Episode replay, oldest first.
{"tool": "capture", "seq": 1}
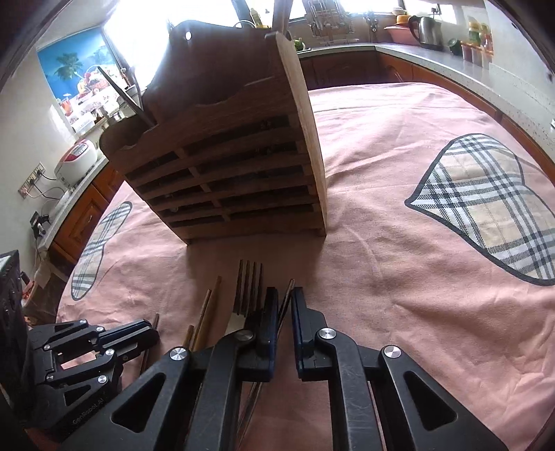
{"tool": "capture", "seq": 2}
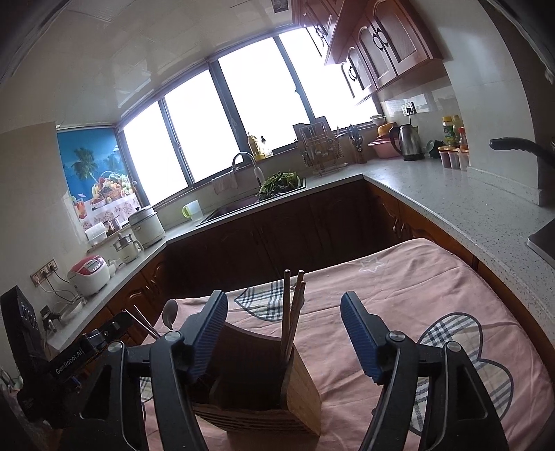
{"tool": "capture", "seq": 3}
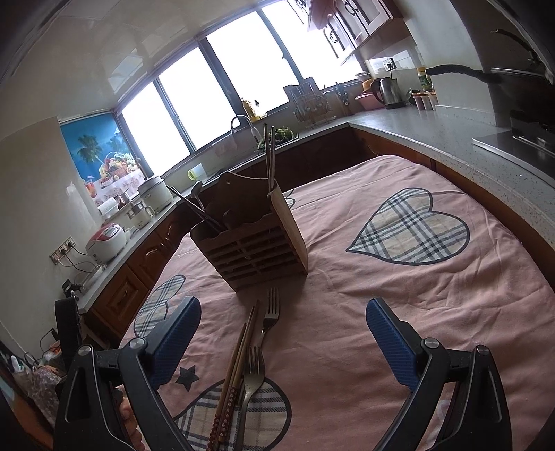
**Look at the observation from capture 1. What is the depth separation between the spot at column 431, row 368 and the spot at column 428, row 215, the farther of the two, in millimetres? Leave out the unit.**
58

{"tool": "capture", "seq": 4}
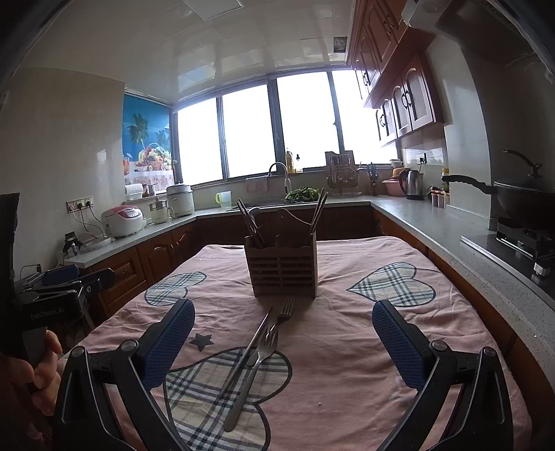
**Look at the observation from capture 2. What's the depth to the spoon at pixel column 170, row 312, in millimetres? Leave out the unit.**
224

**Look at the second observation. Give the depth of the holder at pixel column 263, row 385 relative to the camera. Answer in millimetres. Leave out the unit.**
177

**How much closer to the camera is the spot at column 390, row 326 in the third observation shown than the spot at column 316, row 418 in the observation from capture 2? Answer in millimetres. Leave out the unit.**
102

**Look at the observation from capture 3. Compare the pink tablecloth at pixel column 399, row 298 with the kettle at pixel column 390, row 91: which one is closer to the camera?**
pink tablecloth

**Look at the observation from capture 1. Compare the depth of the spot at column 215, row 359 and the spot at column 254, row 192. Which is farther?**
spot at column 254, row 192

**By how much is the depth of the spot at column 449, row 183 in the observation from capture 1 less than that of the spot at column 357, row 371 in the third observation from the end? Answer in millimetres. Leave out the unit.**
104

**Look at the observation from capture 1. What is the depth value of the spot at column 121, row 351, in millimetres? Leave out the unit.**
109

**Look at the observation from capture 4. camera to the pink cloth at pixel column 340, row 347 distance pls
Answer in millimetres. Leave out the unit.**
281

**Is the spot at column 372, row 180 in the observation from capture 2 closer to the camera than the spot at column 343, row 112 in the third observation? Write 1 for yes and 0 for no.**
1

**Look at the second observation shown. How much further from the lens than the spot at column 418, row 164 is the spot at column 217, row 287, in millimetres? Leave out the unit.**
605

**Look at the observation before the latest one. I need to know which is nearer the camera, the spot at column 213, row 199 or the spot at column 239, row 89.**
spot at column 213, row 199

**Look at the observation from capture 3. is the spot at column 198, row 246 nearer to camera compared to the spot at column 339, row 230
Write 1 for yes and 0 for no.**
1

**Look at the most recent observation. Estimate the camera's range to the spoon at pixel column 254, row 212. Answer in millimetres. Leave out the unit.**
514

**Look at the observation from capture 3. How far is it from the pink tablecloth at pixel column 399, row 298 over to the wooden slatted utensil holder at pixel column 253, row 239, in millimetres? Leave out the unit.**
210

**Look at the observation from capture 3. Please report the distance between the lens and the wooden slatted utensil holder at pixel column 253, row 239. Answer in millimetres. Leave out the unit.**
305

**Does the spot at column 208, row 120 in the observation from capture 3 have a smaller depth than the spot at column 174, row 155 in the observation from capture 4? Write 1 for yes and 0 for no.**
1

